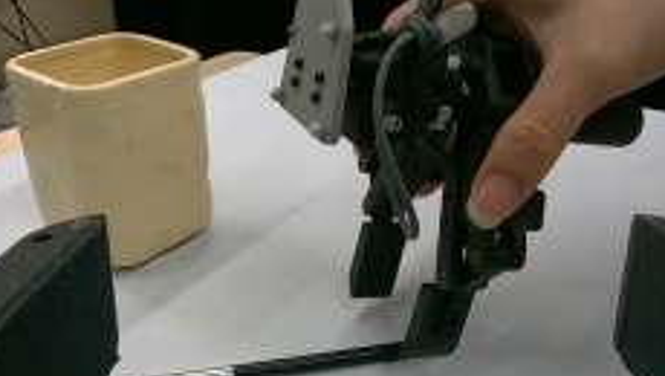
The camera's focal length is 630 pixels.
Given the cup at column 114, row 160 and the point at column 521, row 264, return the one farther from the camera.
The cup at column 114, row 160
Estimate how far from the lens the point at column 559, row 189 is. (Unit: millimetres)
451 mm
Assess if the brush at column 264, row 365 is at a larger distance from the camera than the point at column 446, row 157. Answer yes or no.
Yes
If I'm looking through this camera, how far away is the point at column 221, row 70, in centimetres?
73.0 cm
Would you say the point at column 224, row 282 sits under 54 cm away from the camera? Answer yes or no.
Yes
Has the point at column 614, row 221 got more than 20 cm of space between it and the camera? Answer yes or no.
Yes
